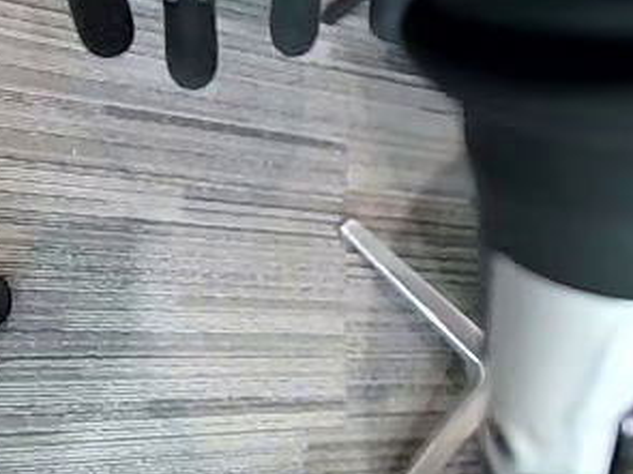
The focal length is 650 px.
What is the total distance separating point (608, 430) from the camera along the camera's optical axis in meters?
0.077

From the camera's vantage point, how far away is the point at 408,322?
0.753 meters

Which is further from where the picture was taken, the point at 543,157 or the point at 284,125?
the point at 284,125

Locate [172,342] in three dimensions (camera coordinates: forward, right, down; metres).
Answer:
(0.615, -0.136, 0.098)

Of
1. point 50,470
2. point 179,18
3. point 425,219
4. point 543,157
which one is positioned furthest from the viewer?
point 425,219

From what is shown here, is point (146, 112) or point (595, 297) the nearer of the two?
point (595, 297)

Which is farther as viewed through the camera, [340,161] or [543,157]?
[340,161]

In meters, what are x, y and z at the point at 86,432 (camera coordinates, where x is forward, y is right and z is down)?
(0.568, -0.200, 0.169)

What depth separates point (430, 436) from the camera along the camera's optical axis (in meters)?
0.714

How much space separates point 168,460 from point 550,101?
61.1cm

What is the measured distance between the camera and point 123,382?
23.14 inches

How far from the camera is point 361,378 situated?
715 mm

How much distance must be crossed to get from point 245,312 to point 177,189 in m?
0.141

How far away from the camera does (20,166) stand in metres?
0.553

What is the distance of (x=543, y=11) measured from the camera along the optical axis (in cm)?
5.0

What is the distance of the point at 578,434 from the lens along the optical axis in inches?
3.10

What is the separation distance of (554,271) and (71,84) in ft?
1.946

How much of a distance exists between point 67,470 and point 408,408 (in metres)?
0.362

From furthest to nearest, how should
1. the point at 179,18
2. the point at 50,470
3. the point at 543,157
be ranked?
the point at 50,470
the point at 179,18
the point at 543,157

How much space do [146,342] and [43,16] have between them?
319mm

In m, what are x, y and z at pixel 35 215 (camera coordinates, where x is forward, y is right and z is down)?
(0.557, -0.249, -0.020)

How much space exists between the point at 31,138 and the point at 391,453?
0.490 metres

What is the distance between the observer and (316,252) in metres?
0.706
